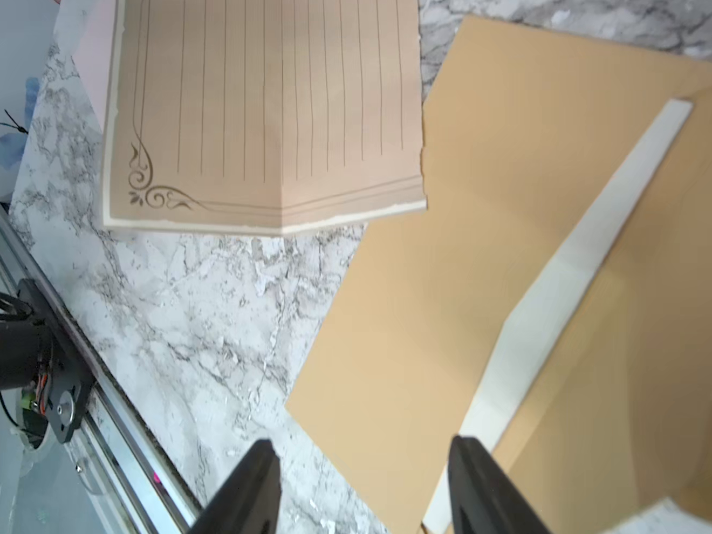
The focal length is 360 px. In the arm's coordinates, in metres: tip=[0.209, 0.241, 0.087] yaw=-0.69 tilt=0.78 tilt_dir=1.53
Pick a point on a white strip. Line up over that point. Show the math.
White strip: pixel (541, 315)
Where the gripper would land: (449, 399)
Offset right in the picture: about 0.040 m
Offset up in the picture: about 0.035 m
Picture right, in the arm's axes = (cos(yaw), sin(yaw)) = (cos(-0.69), sin(-0.69)) = (0.771, -0.637)
Picture up, in the arm's axes = (-sin(yaw), cos(yaw)) = (0.637, 0.771)
Move = offset right * picture right + offset up * picture up = 0.040 * (0.771, -0.637) + 0.035 * (0.637, 0.771) = (0.053, 0.002) m
New position = tip + move = (0.209, 0.241) + (0.053, 0.002) = (0.262, 0.243) m
Distance to move = sqrt(0.053^2 + 0.002^2) = 0.053 m
Lined up already (within 0.02 m)? 0.053 >= 0.02, so no
